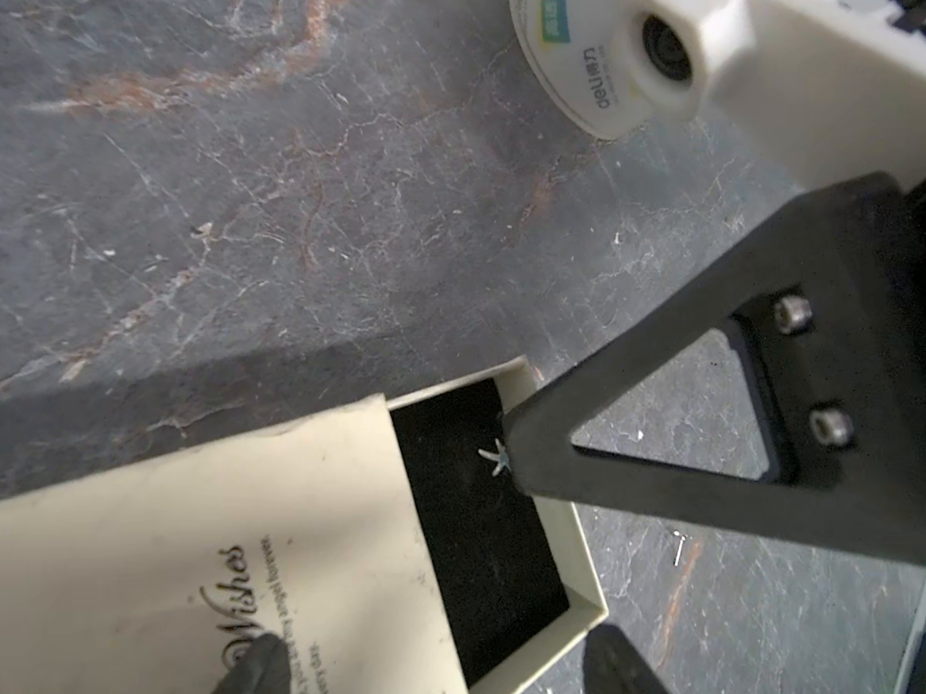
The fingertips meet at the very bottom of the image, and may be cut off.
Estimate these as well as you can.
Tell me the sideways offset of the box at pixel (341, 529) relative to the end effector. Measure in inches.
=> left 0.8 inches
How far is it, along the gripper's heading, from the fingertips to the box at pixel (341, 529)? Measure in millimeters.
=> approx. 23 millimeters
